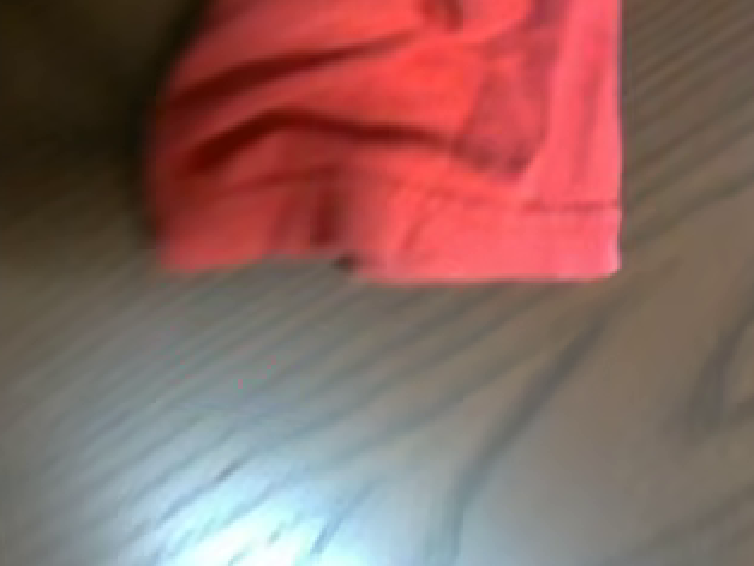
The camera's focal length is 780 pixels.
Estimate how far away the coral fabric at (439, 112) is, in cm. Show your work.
Actual size ≈ 11.8 cm
Opposite edges: (159, 112), (618, 112)
Apparent size = 618 - 159 = 459 px
Depth = focal length * actual size / apparent size = 780 * 11.8 / 459 = 20.1 cm
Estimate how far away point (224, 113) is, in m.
0.180
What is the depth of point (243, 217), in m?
0.186
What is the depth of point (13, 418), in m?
0.181
